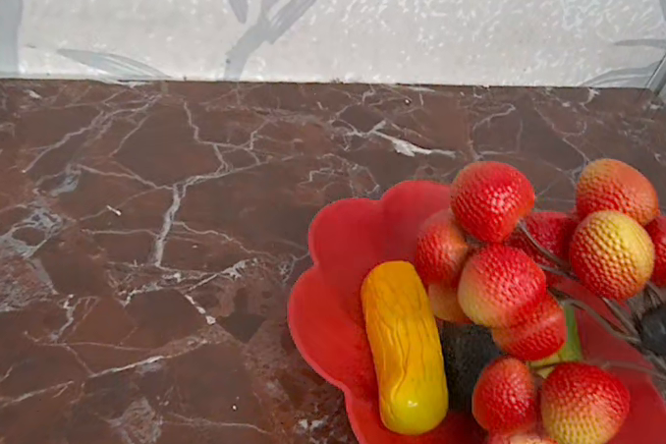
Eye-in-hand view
### If this photo were printed on thin paper, held up to a light and viewed from the back, on which side would the red strawberry at x=491, y=194 be: left or right?
Left

### Relative to the red strawberry at x=491, y=194, is the camera's pointing error a leftward one?
Yes

